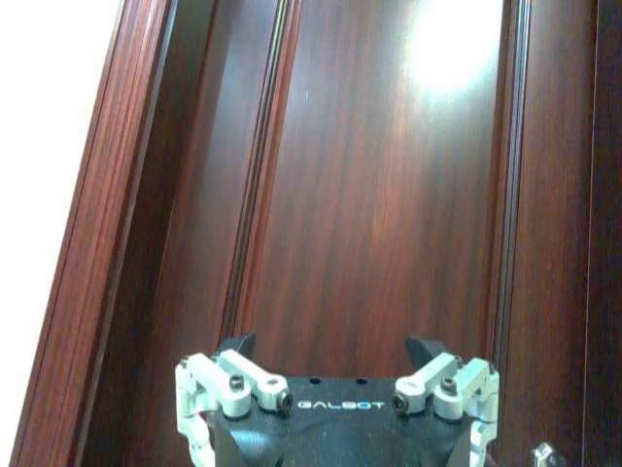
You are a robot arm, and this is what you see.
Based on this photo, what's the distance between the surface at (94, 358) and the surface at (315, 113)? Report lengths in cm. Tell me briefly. Approximately 38.9 centimeters.
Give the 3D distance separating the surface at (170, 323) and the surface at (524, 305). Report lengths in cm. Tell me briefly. They're about 51.0 centimeters apart.
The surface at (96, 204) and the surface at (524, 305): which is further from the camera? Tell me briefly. I'd go with the surface at (524, 305).
